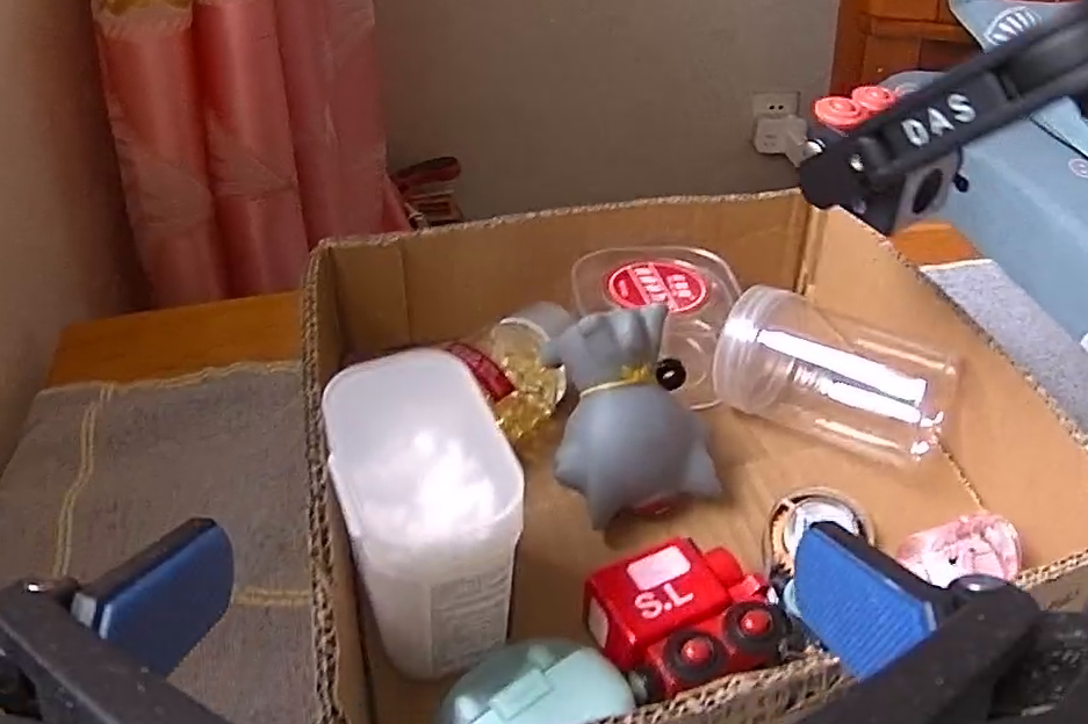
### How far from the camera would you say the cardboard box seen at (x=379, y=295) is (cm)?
38.2 centimeters.

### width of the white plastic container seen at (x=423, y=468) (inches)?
1.8 inches.

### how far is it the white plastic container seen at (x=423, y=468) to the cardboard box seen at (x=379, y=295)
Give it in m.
0.174 meters.

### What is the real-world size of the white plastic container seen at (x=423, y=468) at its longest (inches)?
3.6 inches.

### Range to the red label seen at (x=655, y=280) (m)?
0.374 meters.

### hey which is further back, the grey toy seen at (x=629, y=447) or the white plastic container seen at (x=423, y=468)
The grey toy.

